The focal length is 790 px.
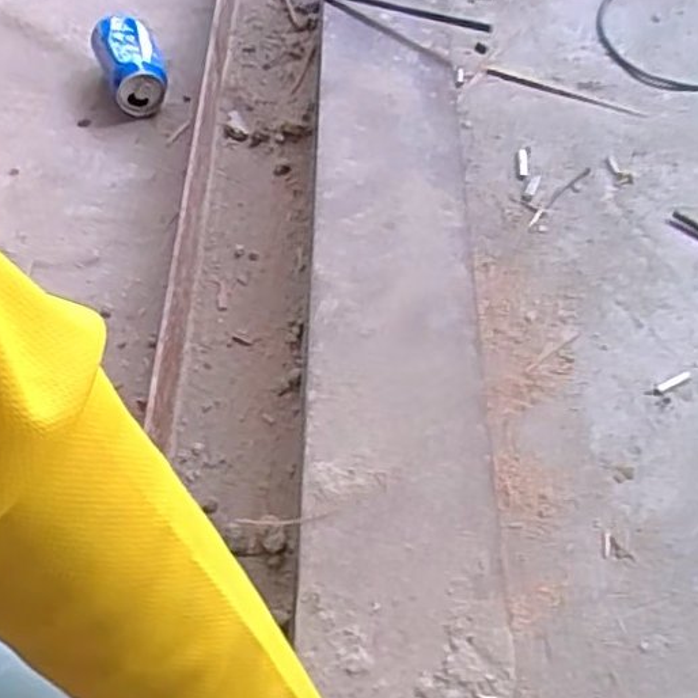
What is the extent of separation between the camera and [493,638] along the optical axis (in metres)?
0.427

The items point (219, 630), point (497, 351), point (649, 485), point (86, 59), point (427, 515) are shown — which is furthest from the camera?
point (86, 59)

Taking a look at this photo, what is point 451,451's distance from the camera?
1.606ft

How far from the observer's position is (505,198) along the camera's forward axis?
31.74 inches

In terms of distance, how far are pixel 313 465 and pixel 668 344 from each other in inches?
15.07

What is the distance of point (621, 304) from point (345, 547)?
1.310 ft

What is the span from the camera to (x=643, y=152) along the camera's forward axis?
84.8cm

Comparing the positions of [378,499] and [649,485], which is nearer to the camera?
[378,499]

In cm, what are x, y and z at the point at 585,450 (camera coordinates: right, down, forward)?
(19.4, 8.3, 64.5)

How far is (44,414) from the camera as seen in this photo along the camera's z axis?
187 millimetres

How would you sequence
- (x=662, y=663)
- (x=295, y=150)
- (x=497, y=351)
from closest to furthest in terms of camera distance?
(x=662, y=663) → (x=497, y=351) → (x=295, y=150)

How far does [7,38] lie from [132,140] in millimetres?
287

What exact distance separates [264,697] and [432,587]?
0.659 ft

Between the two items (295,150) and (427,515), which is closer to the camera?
(427,515)

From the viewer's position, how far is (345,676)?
0.418 meters

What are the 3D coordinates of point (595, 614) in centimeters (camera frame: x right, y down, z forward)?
(17.8, 19.1, 56.9)

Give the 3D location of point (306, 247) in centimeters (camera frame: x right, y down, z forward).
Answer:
(-3.9, -9.2, 71.3)

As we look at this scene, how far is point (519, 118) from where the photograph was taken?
879mm

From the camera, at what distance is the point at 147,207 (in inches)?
31.62

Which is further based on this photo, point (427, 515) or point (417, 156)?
point (417, 156)

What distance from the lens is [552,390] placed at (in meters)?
0.675

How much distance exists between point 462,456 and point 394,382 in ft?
0.217

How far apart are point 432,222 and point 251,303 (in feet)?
0.589
